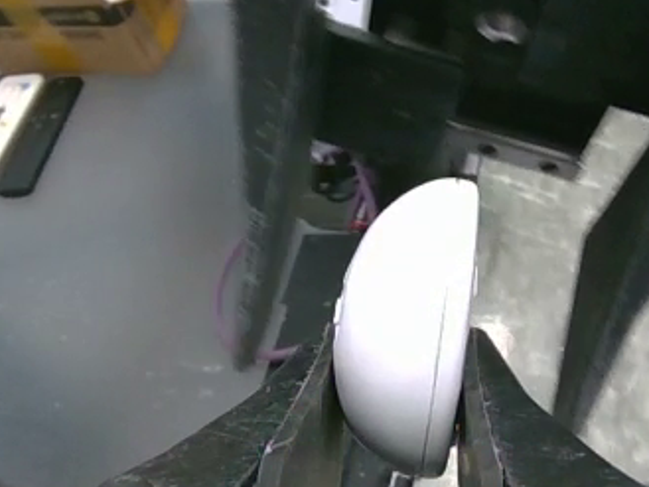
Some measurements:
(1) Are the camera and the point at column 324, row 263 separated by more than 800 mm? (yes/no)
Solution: No.
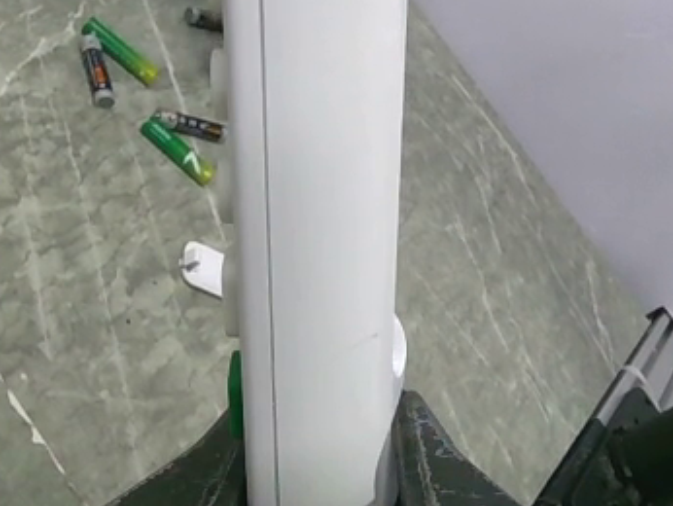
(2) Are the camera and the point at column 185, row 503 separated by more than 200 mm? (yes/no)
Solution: No.
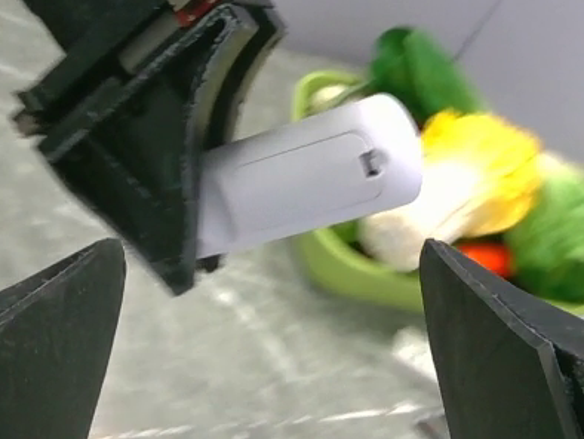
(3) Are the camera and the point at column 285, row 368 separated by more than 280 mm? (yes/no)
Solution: Yes.
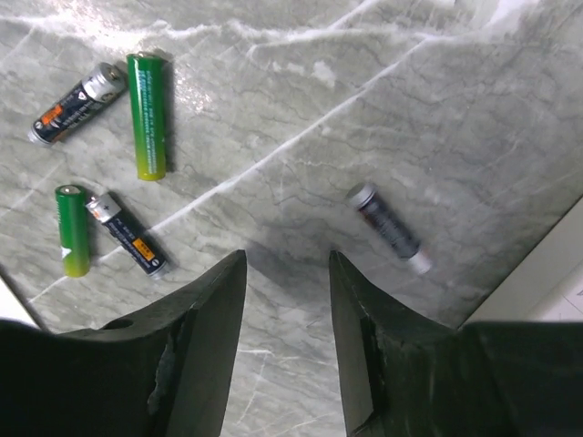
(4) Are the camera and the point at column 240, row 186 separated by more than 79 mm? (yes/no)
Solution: Yes.
